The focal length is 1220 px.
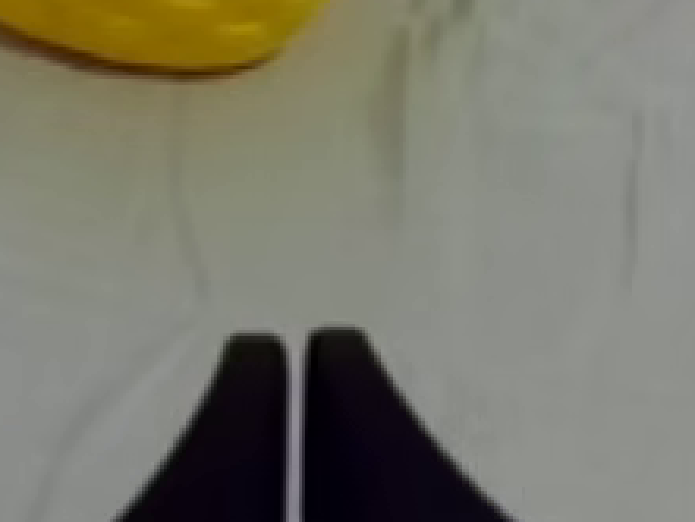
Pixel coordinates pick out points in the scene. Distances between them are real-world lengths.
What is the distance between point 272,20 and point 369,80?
5.5cm

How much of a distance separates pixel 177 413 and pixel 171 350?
0.024 meters

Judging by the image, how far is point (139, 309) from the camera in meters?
0.367

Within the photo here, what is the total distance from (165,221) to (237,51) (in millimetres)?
82

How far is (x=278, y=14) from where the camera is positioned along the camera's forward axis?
435mm

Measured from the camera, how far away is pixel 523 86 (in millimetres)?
494

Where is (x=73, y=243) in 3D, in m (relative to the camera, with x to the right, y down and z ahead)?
(-0.086, -0.005, 0.379)

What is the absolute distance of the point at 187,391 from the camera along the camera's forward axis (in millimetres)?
350

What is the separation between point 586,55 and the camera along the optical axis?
1.720 ft

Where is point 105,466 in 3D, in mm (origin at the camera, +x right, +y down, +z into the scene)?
(-65, 57, 324)

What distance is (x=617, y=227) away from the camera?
44.5 centimetres

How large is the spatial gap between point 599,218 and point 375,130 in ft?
0.294

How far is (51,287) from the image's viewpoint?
1.193 feet

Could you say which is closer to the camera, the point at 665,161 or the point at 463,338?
the point at 463,338

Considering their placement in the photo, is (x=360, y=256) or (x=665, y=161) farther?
(x=665, y=161)

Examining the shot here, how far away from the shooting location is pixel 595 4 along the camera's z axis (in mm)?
557

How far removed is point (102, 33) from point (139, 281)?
103 millimetres

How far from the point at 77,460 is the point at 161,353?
1.85 inches

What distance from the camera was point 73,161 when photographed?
405 mm

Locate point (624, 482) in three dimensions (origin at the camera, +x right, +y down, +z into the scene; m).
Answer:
(0.085, 0.068, 0.362)
